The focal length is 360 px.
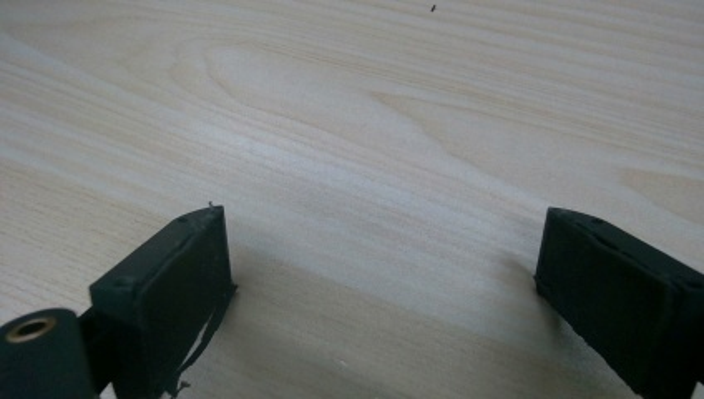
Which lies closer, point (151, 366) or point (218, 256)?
point (151, 366)

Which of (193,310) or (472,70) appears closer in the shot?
(193,310)

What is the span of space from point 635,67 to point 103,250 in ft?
0.649

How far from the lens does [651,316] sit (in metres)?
0.060

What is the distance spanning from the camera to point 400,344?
0.092 metres

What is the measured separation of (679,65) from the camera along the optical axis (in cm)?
14.0

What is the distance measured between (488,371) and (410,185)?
0.056 meters

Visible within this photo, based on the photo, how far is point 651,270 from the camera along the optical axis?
0.061m

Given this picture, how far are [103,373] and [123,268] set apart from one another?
1.6 cm

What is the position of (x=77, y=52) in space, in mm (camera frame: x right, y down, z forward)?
(-111, -60, 146)

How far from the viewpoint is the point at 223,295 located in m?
0.092

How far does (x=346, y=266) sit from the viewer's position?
102 millimetres

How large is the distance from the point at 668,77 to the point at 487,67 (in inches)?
2.69

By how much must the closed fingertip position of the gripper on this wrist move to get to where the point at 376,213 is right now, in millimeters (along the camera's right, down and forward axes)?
(-1, -2, -3)

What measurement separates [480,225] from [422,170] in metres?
0.025

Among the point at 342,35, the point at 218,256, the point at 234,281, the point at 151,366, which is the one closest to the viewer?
the point at 151,366

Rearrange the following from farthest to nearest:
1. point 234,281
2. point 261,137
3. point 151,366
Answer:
point 261,137 > point 234,281 > point 151,366

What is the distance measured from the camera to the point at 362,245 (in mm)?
105

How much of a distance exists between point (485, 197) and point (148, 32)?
0.493ft

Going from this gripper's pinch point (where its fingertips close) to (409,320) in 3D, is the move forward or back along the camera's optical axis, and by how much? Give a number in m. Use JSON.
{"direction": "back", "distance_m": 0.017}

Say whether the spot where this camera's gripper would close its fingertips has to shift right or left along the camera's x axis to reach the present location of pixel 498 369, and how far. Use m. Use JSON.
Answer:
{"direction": "right", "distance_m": 0.028}

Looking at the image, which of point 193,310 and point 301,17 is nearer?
point 193,310

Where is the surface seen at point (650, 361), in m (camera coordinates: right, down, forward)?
(0.051, 0.028, 0.061)

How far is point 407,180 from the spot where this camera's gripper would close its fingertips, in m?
0.016

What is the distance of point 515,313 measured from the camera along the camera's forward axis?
0.096 meters

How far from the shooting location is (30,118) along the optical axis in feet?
0.423

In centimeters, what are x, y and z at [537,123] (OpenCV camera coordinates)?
(6.5, -2.6, 12.6)
